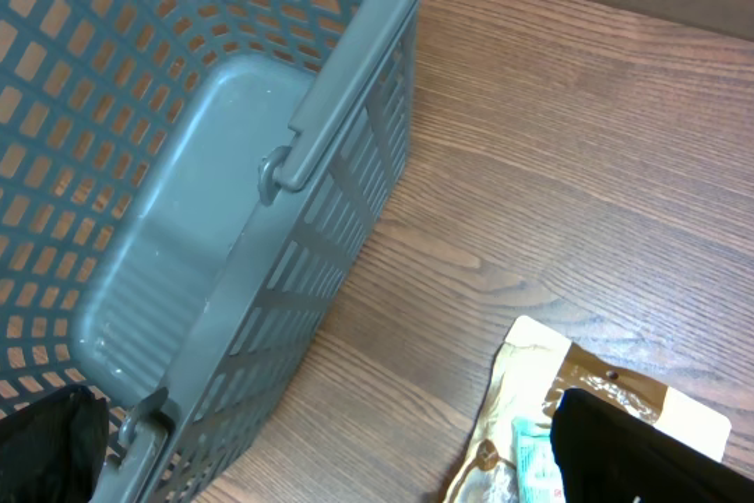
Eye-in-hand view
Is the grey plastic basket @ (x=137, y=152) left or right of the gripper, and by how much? 6.8 inches left
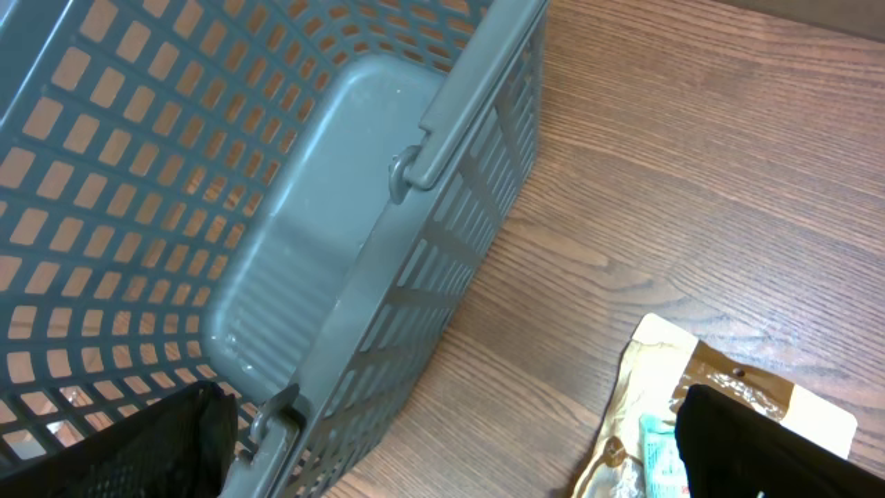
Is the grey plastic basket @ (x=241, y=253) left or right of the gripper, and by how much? 8.2 inches left
